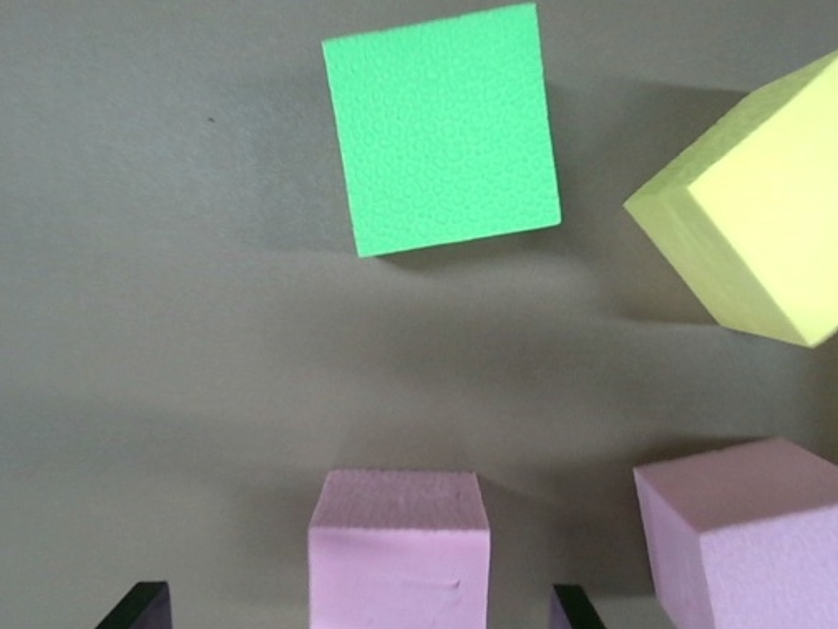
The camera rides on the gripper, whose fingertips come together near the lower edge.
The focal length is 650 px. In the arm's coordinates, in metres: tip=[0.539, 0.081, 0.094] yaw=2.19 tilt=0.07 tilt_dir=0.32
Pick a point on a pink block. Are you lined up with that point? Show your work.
Pink block: at (399, 588)
Spot straight below the gripper: (370, 549)
Offset right in the picture ≈ 0.009 m
Offset up in the picture ≈ -0.014 m
Picture right, in the arm's axes = (cos(yaw), sin(yaw)) = (cos(2.19), sin(2.19)) = (-0.580, 0.814)
Picture up, in the arm's axes = (-sin(yaw), cos(yaw)) = (-0.814, -0.580)
Move = offset right × picture right + offset up × picture up = 0.009 × (-0.580, 0.814) + (-0.014) × (-0.814, -0.580) = (0.006, 0.015) m
Goal = tip + move = (0.539, 0.081) + (0.006, 0.015) = (0.545, 0.096) m
Distance to move = √(0.006² + 0.015²) = 0.016 m
Lined up (within 0.02 m)? 0.016 < 0.02, so yes
